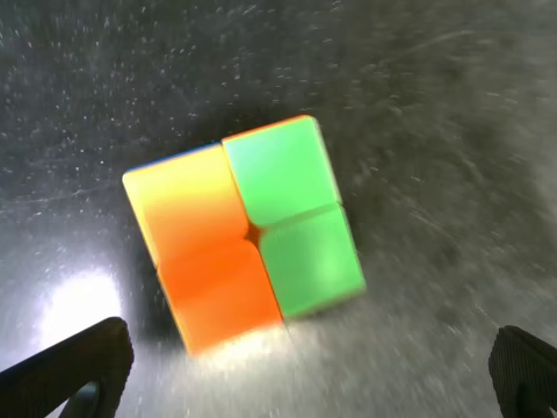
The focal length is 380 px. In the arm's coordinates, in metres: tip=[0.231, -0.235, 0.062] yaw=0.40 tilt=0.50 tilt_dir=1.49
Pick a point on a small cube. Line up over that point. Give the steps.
Small cube: at (243, 226)
Spot straight below the gripper: (294, 303)
Offset right in the picture: about -0.017 m
Offset up in the picture: about 0.024 m
Picture right, in the arm's axes = (cos(yaw), sin(yaw)) = (cos(0.40), sin(0.40)) = (0.921, 0.389)
Picture up, in the arm's axes = (-sin(yaw), cos(yaw)) = (-0.389, 0.921)
Move = offset right * picture right + offset up * picture up = -0.017 * (0.921, 0.389) + 0.024 * (-0.389, 0.921) = (-0.025, 0.015) m
New position = tip + move = (0.231, -0.235) + (-0.025, 0.015) = (0.206, -0.220) m
Length of the move = sqrt((-0.025)^2 + 0.015^2) = 0.029 m
Lined up already (within 0.02 m)? 0.029 >= 0.02, so no
